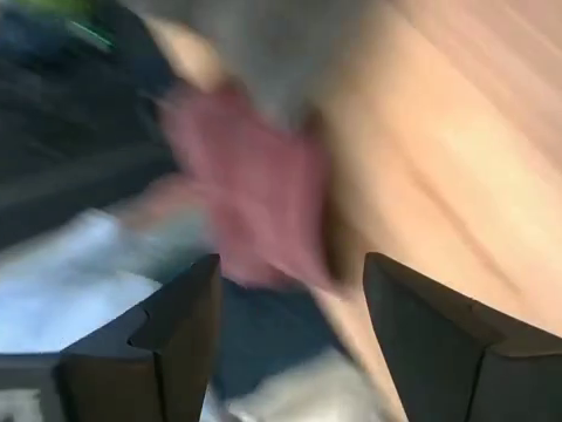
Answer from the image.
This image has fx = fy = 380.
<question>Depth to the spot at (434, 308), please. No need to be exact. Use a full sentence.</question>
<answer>The distance from the camera to the spot at (434, 308) is 7 centimeters.</answer>
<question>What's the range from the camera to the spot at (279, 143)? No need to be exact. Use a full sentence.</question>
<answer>Relative to the camera, the spot at (279, 143) sits at a depth of 27 centimeters.</answer>
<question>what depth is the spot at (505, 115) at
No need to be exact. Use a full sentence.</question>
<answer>Seen from the camera, the spot at (505, 115) lies at a depth of 13 centimeters.</answer>
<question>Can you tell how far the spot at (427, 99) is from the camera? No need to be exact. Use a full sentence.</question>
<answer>Seen from the camera, the spot at (427, 99) lies at a depth of 16 centimeters.</answer>
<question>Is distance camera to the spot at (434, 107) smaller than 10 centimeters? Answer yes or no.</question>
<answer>no</answer>
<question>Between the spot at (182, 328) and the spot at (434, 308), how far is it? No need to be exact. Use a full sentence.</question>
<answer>The Euclidean distance from the spot at (434, 308) to the spot at (182, 328) measures 5 centimeters.</answer>
